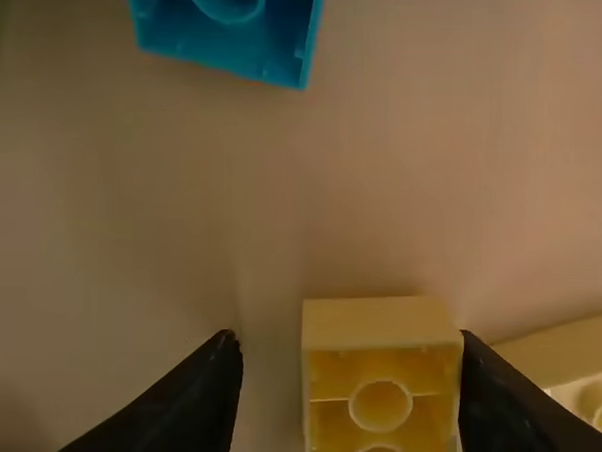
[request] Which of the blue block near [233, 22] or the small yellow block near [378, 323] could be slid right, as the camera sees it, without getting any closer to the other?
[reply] the small yellow block
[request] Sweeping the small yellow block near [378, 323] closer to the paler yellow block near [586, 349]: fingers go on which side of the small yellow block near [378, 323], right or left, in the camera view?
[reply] left
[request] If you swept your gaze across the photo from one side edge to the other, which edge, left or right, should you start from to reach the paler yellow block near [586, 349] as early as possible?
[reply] right
